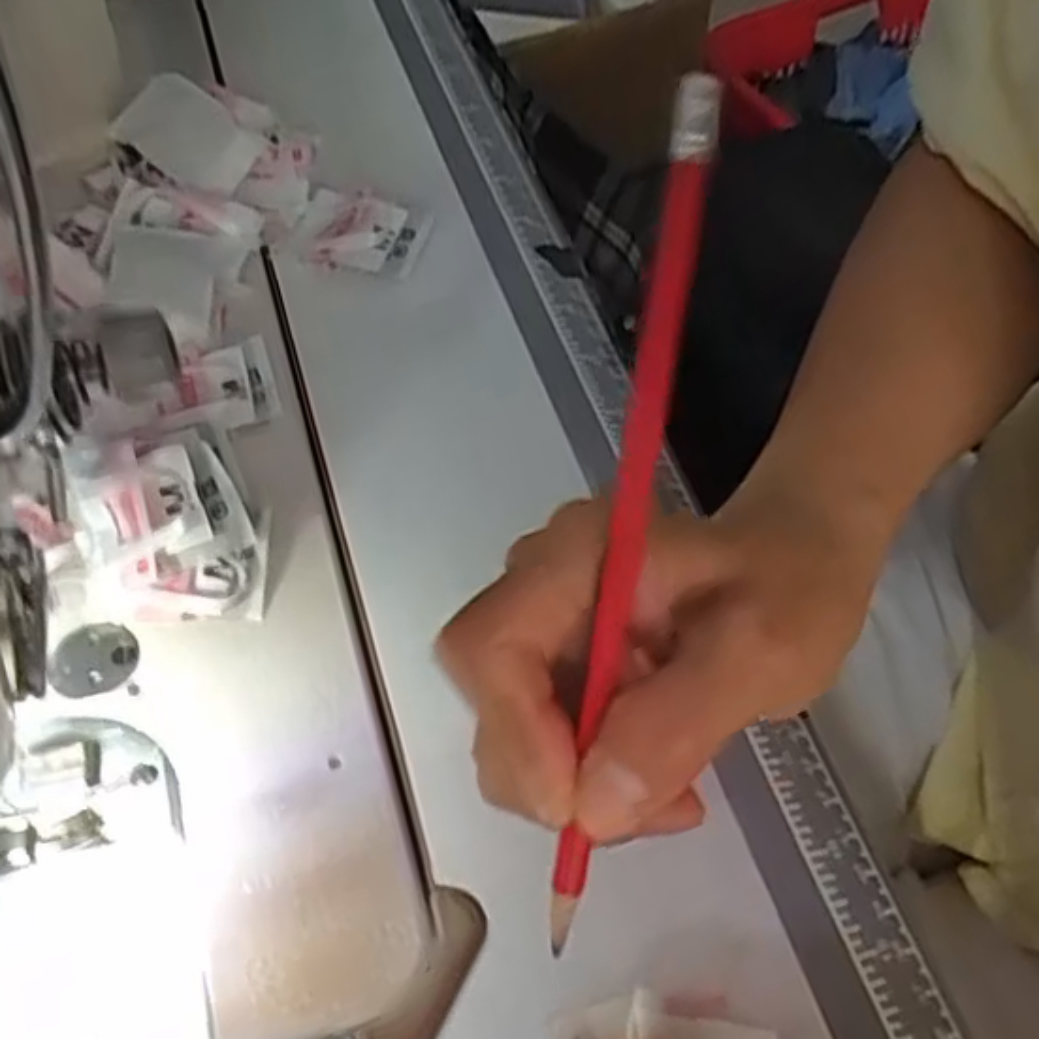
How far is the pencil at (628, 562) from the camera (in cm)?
21.6
